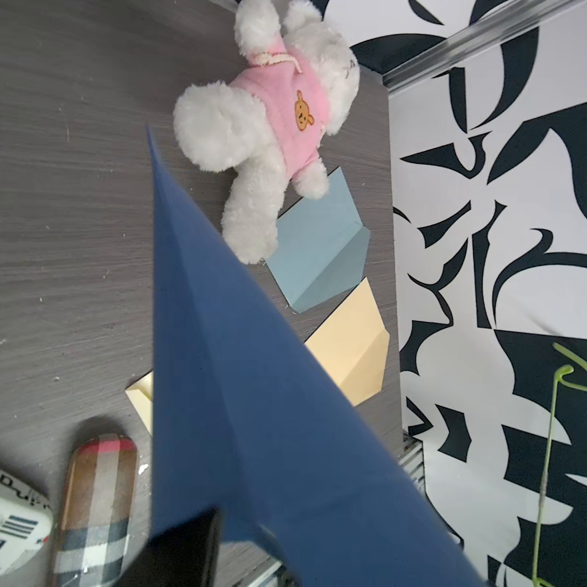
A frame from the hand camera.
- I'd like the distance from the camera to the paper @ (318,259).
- The paper @ (318,259) sits about 52.8 centimeters away.
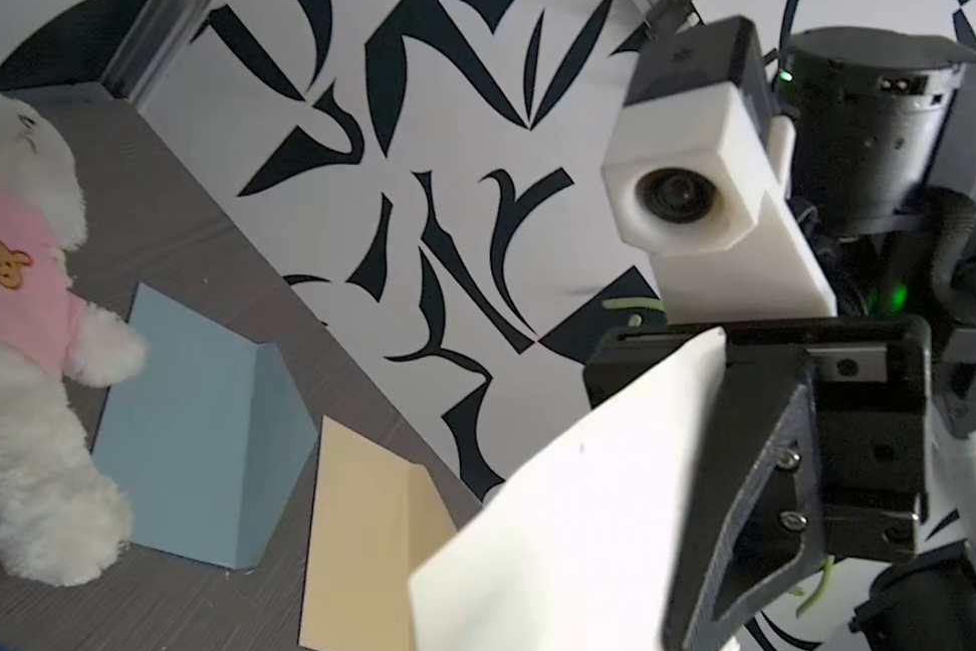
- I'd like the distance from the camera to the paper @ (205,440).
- The paper @ (205,440) sits about 53.6 centimeters away.
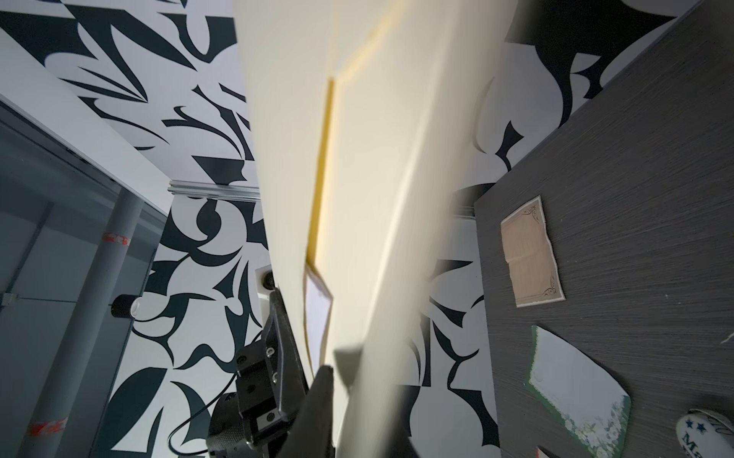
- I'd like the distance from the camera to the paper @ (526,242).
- The paper @ (526,242) sits about 53.6 centimeters away.
